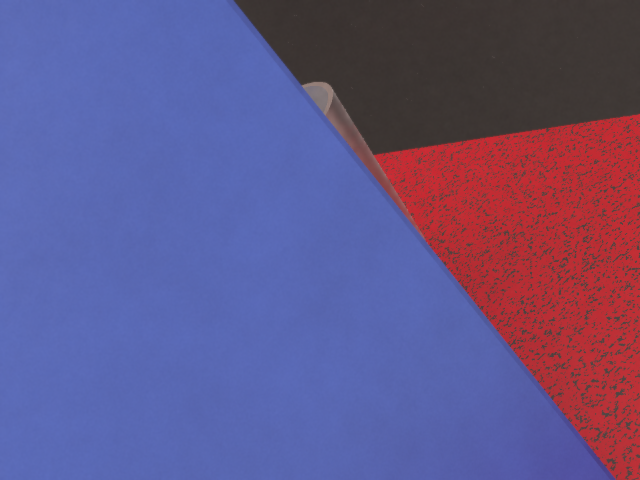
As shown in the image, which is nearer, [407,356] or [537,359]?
[407,356]

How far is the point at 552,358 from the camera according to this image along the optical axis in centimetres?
56.0

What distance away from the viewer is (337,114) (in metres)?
0.629

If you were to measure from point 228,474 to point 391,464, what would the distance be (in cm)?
6.0

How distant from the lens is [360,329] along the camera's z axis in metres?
0.399

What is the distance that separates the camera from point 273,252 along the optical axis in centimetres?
38.0

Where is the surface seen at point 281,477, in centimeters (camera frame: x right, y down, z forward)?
(-1.2, 7.3, 38.9)

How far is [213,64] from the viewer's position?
0.363 m

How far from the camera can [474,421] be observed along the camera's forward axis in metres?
0.427

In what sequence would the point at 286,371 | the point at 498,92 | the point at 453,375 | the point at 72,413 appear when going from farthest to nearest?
the point at 498,92 > the point at 453,375 > the point at 286,371 > the point at 72,413

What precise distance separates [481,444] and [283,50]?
0.910 m

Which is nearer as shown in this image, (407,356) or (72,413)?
(72,413)

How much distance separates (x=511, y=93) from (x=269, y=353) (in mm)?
818

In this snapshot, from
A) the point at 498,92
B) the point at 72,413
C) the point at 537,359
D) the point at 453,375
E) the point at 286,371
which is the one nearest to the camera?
the point at 72,413

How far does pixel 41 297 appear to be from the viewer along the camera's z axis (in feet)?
1.126

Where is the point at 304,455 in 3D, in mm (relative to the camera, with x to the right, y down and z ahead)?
(-5, 67, 393)

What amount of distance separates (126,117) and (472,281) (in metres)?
0.325

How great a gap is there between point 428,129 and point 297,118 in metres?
0.899

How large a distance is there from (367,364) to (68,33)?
14.1 centimetres

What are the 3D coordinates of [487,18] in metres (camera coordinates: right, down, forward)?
(0.146, -0.193, 1.100)

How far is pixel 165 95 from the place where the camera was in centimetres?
35.6

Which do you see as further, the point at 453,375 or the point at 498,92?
the point at 498,92

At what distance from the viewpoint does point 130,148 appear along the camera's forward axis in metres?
0.352
